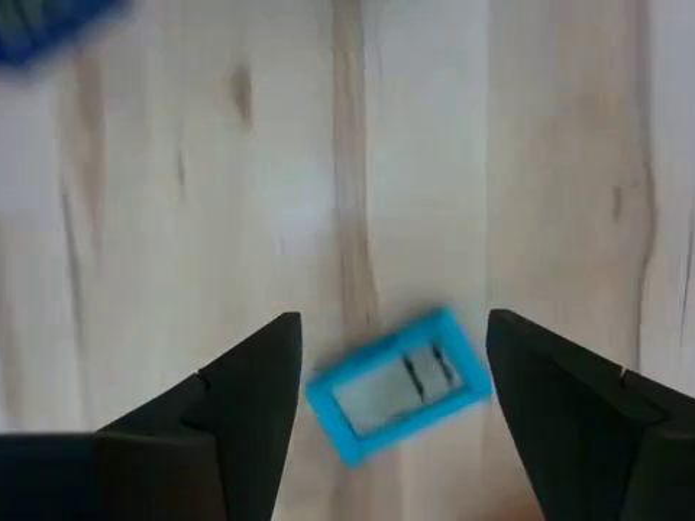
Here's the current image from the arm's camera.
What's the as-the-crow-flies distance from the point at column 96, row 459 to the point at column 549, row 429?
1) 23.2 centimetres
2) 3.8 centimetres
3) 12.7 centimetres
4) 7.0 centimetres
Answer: 4)
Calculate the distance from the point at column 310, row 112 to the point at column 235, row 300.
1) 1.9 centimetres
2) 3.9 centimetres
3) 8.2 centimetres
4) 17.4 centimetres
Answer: 3)
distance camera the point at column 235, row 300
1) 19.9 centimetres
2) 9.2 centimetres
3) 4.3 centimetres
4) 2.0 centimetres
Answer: 1)
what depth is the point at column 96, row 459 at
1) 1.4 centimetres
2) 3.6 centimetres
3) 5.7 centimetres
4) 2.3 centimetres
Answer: 2)
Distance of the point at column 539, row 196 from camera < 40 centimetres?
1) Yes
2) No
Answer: 1)
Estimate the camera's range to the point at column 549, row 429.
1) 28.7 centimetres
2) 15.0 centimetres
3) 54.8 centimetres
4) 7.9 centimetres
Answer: 4)
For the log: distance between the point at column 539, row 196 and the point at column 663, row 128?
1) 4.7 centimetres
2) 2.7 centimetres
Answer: 1)
